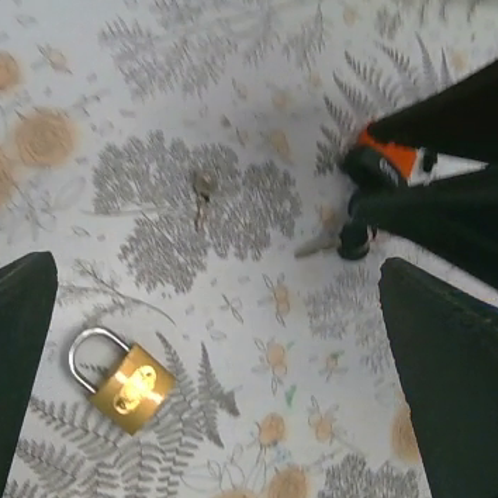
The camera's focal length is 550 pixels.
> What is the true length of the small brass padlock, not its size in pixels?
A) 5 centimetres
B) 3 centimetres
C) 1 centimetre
A)
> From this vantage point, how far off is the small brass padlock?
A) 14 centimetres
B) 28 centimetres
B)
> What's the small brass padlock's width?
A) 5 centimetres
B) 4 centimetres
B)
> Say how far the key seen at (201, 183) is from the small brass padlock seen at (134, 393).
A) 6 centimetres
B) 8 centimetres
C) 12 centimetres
C)
